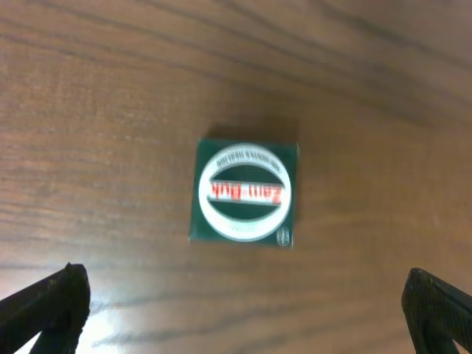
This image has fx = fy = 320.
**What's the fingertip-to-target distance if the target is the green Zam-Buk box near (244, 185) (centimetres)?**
10.0

